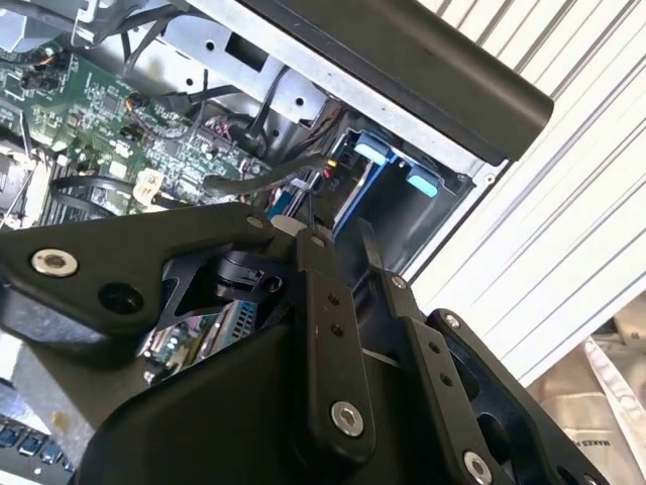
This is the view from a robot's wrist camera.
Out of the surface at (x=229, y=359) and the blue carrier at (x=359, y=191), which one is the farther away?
the blue carrier at (x=359, y=191)
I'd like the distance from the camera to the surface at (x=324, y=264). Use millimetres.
113 mm
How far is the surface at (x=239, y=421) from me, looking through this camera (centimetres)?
6.3 cm
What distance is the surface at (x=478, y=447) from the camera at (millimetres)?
69 mm
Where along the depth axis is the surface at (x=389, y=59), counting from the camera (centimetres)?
16.9 cm
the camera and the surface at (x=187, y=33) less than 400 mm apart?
yes
